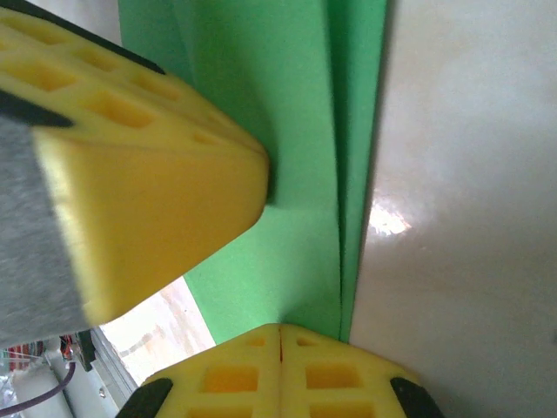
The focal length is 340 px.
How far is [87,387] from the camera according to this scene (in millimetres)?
424

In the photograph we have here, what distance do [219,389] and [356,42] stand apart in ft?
0.230

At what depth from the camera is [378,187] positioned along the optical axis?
2.38 inches

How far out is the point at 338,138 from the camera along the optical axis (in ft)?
0.200

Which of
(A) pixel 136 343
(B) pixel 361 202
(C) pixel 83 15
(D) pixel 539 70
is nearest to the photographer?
(D) pixel 539 70

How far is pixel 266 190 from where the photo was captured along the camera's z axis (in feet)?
0.238

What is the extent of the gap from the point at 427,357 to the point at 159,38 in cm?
10.0

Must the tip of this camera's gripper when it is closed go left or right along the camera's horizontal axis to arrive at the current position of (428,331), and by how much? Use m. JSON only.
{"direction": "right", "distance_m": 0.026}

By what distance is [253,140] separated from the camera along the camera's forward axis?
2.83 inches

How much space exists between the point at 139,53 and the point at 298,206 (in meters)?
0.071

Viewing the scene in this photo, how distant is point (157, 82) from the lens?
2.91 inches

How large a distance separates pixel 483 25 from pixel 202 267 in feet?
0.312

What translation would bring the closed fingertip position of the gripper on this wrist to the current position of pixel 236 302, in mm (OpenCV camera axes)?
(-13, -8, 9)

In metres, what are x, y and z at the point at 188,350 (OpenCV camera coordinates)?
(-0.039, 0.060, 0.148)

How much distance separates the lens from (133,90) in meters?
0.062

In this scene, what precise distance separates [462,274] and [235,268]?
60 millimetres

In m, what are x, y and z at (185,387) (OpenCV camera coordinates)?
(-0.017, 0.031, 0.061)

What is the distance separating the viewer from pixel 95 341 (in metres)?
0.307

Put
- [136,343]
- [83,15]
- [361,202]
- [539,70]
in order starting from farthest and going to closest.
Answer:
[136,343]
[83,15]
[361,202]
[539,70]

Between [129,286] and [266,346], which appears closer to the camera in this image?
[129,286]

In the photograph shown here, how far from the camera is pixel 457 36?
46 millimetres

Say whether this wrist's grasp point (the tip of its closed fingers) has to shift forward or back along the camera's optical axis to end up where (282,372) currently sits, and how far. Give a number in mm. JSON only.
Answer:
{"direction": "back", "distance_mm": 27}

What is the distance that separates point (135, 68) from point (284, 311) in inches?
2.61

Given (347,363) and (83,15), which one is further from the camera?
(83,15)

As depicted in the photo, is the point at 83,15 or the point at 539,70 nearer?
the point at 539,70

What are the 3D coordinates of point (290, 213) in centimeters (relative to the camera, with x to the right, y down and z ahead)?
(0.3, 0.0, 7.5)

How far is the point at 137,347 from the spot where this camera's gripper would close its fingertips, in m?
0.149
